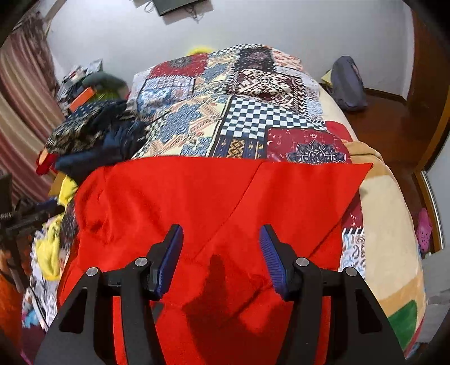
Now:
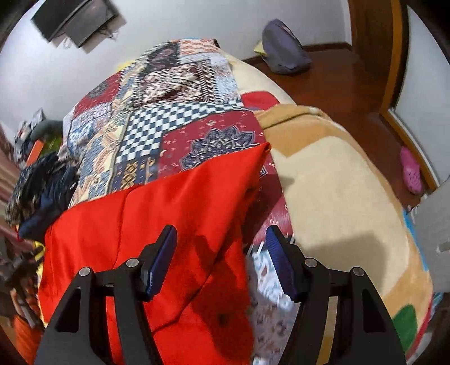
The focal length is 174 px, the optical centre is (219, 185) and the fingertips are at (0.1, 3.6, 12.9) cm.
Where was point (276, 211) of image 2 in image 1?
[355, 211]
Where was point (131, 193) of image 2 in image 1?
[263, 164]
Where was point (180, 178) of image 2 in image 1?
[311, 168]
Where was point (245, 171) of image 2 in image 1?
[359, 180]
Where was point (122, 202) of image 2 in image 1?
[255, 169]
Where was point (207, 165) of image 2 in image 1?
[331, 166]
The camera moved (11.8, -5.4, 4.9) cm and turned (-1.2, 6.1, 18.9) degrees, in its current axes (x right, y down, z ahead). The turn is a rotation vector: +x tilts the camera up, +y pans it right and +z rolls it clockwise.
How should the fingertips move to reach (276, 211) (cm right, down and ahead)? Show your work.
In image 1: (355, 211)
Lens distortion: too large to triangulate
Depth ≈ 16.0 cm
Right of the camera ≈ 5.4 cm
Down from the camera ≈ 2.5 cm
Offset = (right, down, depth) − fingertips = (5.4, 2.5, 16.0) − (0.1, 3.6, 12.9) = (5.3, -1.1, 3.1) cm
Between the fingers? no
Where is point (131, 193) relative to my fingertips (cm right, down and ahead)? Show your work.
In image 1: (263, 164)
Lens distortion: too large to triangulate
Depth ≈ 17.6 cm
Right of the camera ≈ -9.8 cm
Down from the camera ≈ 0.9 cm
Offset = (right, down, depth) − fingertips = (-9.8, 0.9, 17.6) − (0.1, 3.6, 12.9) = (-9.9, -2.7, 4.7) cm
Between the fingers? no
